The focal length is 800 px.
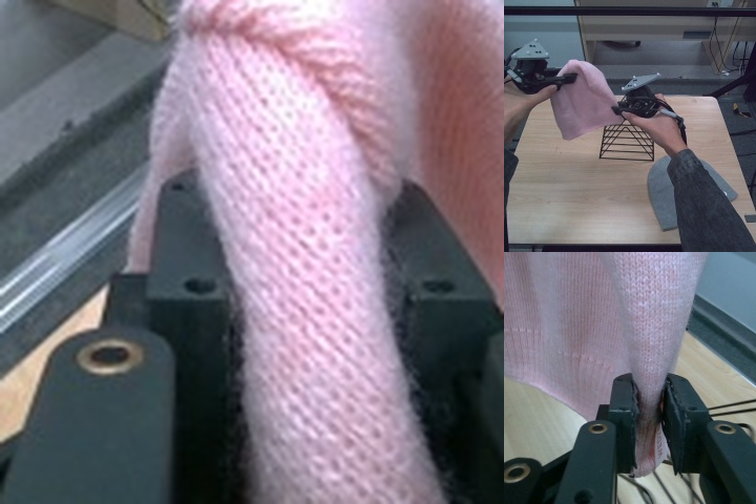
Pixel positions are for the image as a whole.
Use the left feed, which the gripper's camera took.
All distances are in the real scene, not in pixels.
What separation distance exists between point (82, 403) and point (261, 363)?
22 millimetres

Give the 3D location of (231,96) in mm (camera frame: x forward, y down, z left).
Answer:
(90, -18, 2)

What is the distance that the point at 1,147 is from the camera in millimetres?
1608

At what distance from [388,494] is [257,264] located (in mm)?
26

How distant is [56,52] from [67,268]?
26.96 inches

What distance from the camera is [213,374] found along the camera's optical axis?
8.3 centimetres

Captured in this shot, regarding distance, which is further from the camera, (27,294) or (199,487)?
(27,294)

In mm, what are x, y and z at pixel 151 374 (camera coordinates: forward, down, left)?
(71, 11, 9)

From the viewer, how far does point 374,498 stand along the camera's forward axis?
0.08 meters

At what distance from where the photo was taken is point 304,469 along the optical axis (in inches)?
3.09

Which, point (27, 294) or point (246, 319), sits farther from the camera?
point (27, 294)

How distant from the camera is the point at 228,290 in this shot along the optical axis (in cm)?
8.4

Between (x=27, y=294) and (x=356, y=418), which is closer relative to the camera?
(x=356, y=418)

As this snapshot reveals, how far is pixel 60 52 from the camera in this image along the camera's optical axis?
1.82 m

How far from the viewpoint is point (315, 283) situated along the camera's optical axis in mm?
83

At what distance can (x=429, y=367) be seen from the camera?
0.09 metres

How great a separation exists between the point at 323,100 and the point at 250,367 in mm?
31
